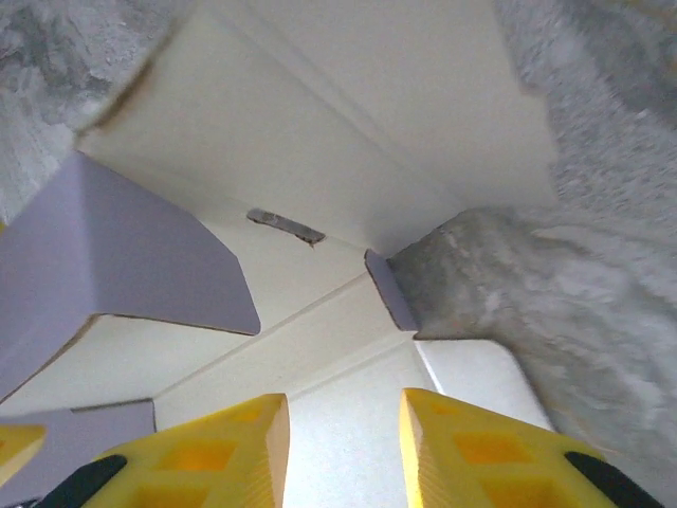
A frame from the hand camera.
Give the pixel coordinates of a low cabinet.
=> not in the image
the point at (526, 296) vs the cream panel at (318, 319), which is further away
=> the cream panel at (318, 319)
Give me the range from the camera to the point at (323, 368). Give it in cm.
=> 21.3 cm
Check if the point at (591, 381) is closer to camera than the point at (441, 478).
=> nope
